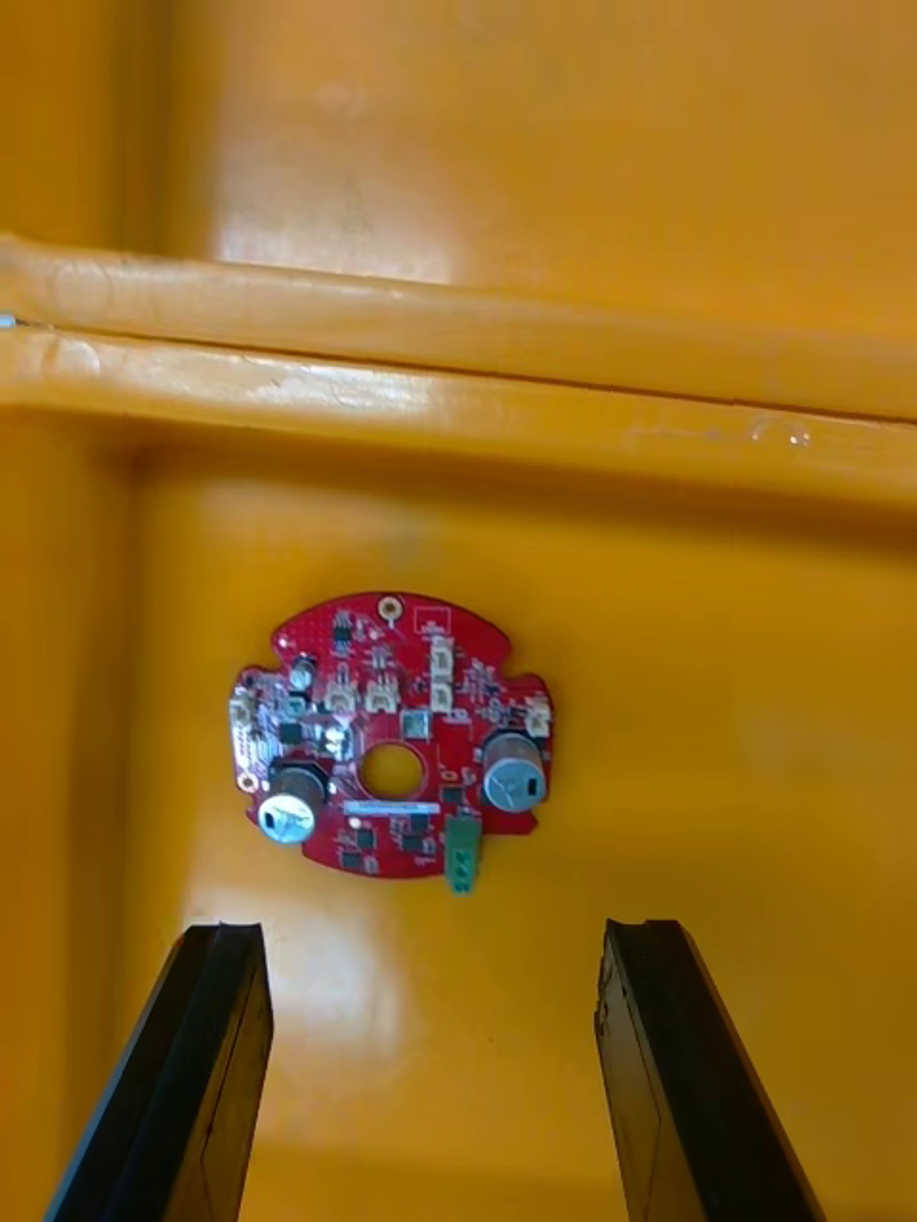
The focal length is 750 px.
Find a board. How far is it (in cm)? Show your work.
Pixel: (392, 745)
Endpoints: (234, 735), (551, 735)
Span in pixels = 551 − 234 = 317 px
Real span ≈ 9.0 cm
Distance = focal length × real span ÷ span in pixels = 750 × 9.0 ÷ 317 = 21.3 cm
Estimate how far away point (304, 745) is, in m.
0.215
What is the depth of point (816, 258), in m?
0.199
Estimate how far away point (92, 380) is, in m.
0.148
